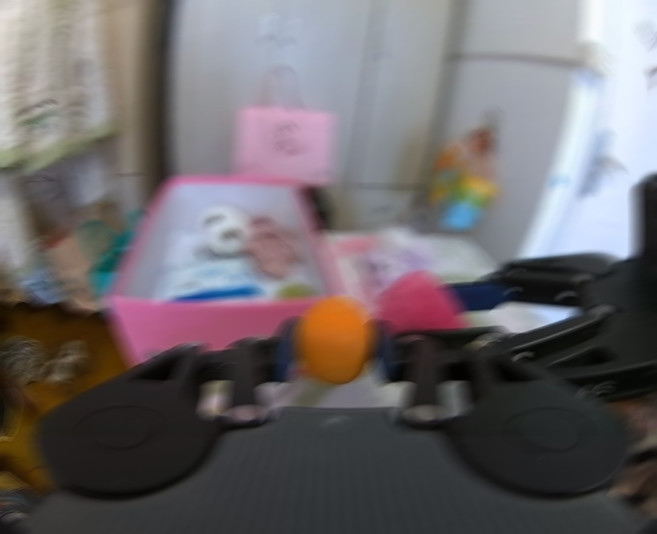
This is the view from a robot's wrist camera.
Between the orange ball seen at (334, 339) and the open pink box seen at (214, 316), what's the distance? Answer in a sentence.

The direct distance between the orange ball seen at (334, 339) and the open pink box seen at (214, 316) works out to 137 mm.

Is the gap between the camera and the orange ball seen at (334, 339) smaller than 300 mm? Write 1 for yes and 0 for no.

1

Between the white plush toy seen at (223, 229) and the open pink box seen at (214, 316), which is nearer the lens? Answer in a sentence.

In this photo, of the open pink box seen at (214, 316) and the white plush toy seen at (223, 229), the one closer to the camera is the open pink box.

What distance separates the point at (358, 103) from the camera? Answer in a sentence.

The z-distance from the camera to the point at (358, 103) is 1054 mm.

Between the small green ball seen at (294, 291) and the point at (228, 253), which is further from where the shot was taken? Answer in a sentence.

Comparing the small green ball seen at (294, 291) and the point at (228, 253), the more distant object is the point at (228, 253).

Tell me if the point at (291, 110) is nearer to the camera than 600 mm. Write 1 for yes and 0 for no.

0

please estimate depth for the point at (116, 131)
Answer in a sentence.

The z-distance from the camera to the point at (116, 131) is 902 mm.

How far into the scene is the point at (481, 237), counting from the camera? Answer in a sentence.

The photo places the point at (481, 237) at a depth of 972 mm.

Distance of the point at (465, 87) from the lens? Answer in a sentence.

The point at (465, 87) has a depth from the camera of 1009 mm.

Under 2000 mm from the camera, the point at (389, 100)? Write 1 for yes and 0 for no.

1

